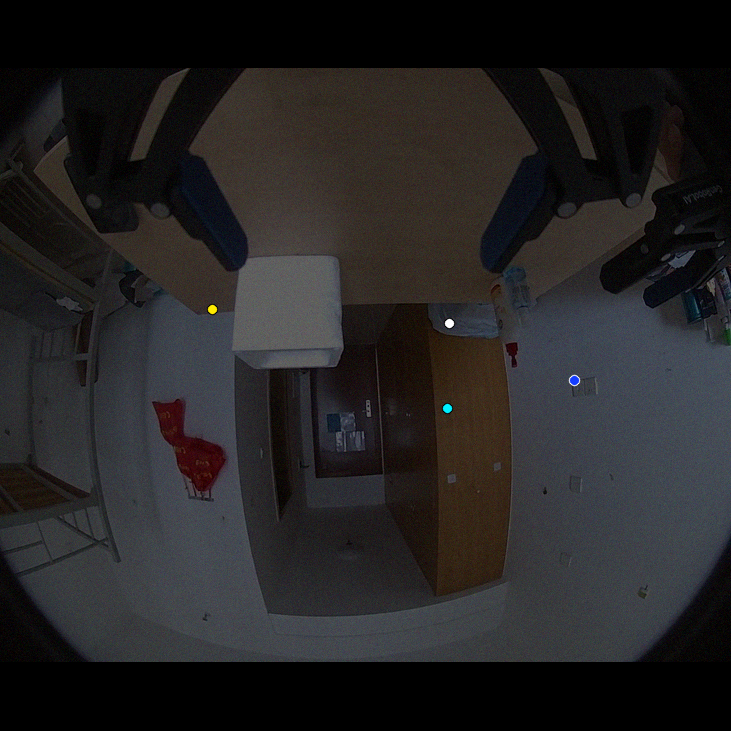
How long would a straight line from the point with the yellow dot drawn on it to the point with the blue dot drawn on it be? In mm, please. 1584 mm
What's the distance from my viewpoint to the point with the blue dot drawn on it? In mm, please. 1148 mm
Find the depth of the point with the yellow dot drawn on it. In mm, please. 622 mm
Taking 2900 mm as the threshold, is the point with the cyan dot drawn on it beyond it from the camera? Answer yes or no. No
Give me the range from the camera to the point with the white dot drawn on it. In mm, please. 1687 mm
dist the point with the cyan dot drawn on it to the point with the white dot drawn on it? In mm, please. 553 mm
